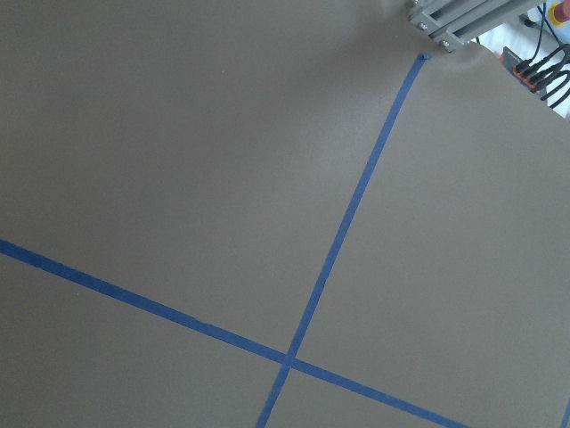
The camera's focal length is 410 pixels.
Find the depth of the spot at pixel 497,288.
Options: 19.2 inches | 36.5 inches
19.2 inches

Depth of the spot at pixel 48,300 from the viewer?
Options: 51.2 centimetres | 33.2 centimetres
33.2 centimetres

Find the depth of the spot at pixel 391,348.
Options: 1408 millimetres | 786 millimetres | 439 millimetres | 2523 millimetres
439 millimetres

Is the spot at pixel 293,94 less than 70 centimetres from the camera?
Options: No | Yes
Yes

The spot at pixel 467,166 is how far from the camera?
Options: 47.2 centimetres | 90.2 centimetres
47.2 centimetres

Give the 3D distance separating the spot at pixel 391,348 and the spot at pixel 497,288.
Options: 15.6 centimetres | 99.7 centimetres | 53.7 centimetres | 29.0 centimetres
15.6 centimetres

